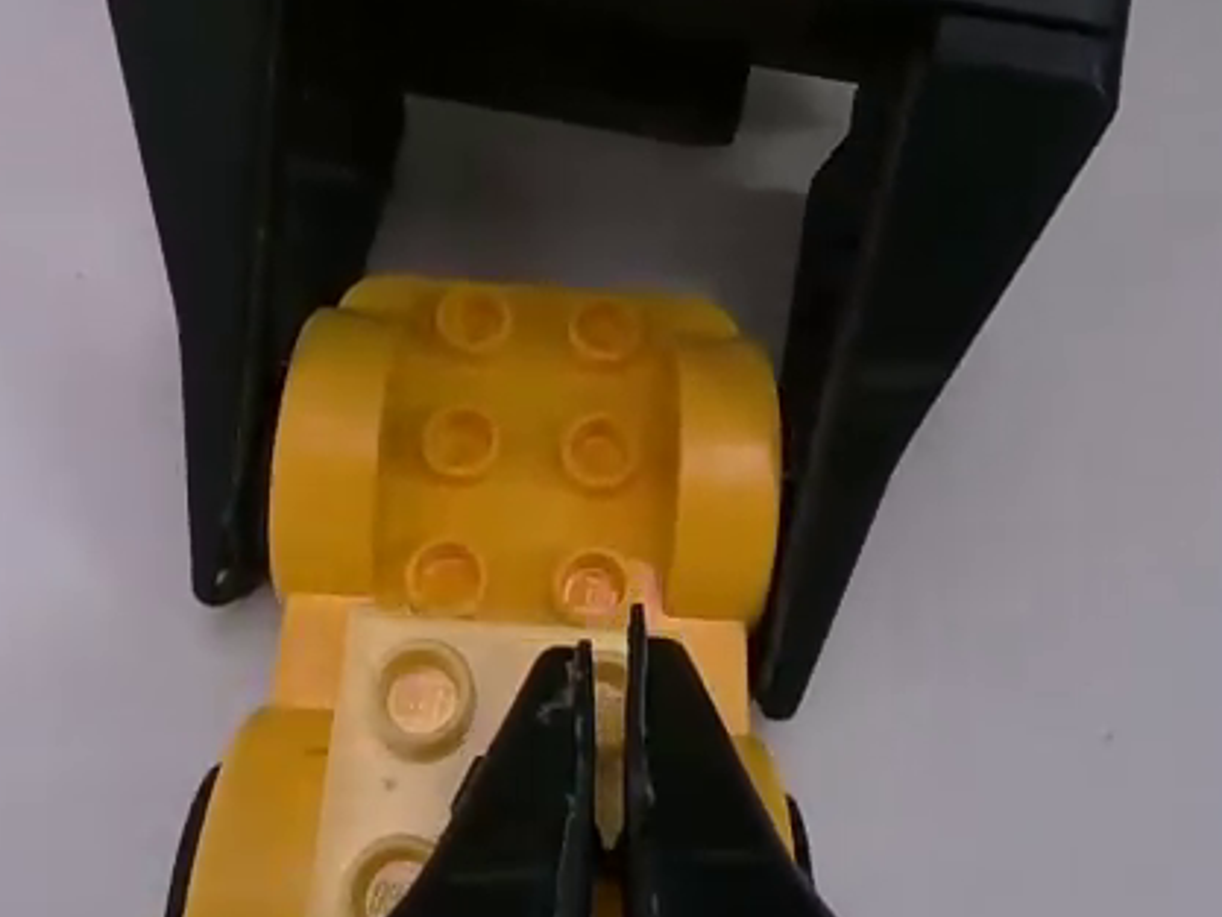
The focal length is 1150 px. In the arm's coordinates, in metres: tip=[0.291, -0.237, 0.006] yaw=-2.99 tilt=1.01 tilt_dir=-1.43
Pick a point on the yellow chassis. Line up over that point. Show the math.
Yellow chassis: at (528, 508)
Where the gripper would land: (589, 795)
Error right in the picture ≈ -0.006 m
Error up in the picture ≈ 0.025 m
Picture right, in the arm's axes = (cos(yaw), sin(yaw)) = (cos(-2.99), sin(-2.99)) = (-0.989, -0.151)
Picture up, in the arm's axes = (-sin(yaw), cos(yaw)) = (0.151, -0.989)
Move = error right × picture right + error up × picture up = -0.006 × (-0.989, -0.151) + 0.025 × (0.151, -0.989) = (0.010, -0.024) m
Target = tip + move = (0.291, -0.237) + (0.010, -0.024) = (0.301, -0.261) m
Length of the move = √(0.010² + (-0.024)²) = 0.026 m
Lined up before moving (within 0.02 m)? 0.026 ≥ 0.02, so no
